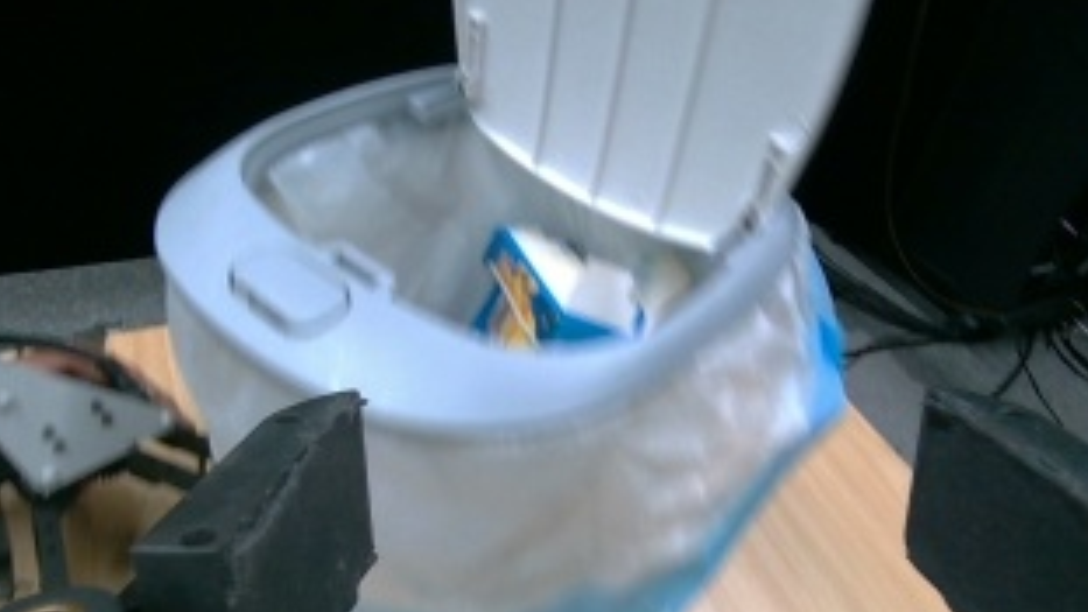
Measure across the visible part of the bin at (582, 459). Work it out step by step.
Actual span ≈ 21.8 cm
Edge pixels: (176, 351), (837, 351)
Apparent span = 837 - 176 = 661 px
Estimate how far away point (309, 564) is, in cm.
7.9
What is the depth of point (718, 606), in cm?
43.6
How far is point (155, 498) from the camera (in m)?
0.455
